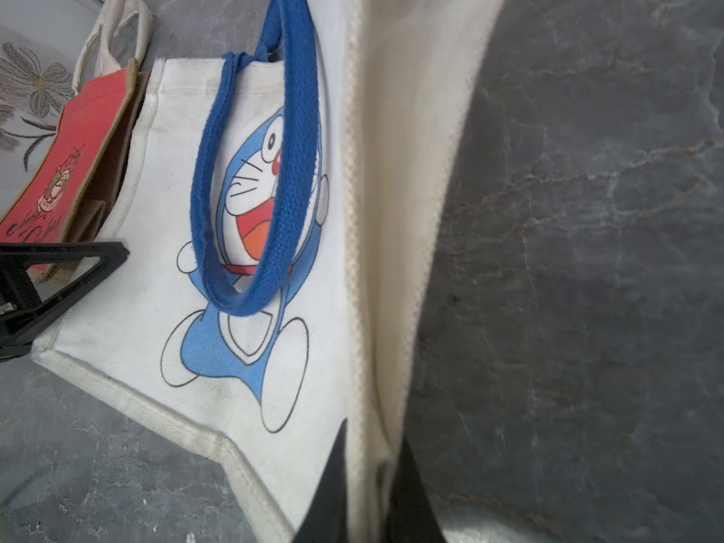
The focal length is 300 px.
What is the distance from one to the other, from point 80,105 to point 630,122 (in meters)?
0.613

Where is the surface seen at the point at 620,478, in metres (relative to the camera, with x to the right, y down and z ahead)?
(0.088, 0.066, 0.104)

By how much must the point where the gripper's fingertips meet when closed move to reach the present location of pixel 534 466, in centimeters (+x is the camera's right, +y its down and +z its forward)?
(6.3, 2.1, 2.0)

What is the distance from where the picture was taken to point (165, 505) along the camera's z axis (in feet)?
0.689

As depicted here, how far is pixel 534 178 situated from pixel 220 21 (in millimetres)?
366

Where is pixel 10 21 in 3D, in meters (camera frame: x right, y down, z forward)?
(-0.596, -0.396, 0.520)

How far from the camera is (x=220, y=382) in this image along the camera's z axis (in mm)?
199

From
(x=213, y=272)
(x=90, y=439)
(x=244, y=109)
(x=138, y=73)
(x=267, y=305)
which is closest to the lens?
(x=267, y=305)

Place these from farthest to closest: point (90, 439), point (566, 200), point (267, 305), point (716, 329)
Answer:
point (90, 439) > point (267, 305) > point (566, 200) > point (716, 329)

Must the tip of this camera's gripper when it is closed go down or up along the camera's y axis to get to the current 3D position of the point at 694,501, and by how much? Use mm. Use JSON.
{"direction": "down", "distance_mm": 19}

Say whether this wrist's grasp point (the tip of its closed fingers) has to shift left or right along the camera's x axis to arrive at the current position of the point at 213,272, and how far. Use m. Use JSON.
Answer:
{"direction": "left", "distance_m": 0.100}

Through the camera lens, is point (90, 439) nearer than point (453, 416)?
No

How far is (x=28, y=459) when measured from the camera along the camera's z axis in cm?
32.4

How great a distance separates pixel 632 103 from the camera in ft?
0.409

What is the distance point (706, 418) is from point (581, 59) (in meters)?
0.143

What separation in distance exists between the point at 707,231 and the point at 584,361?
60 mm

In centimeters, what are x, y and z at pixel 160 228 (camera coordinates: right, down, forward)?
(-17.5, -3.6, 26.9)

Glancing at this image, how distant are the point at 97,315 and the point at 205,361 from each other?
0.148m

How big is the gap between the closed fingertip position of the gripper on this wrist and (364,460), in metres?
0.023

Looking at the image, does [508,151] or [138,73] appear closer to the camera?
[508,151]

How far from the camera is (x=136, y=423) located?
0.800ft

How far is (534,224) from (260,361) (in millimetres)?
159

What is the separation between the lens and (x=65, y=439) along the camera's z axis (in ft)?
0.970

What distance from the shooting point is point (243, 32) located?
29.4 cm

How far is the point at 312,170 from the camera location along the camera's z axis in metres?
0.154

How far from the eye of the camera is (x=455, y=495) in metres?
0.127
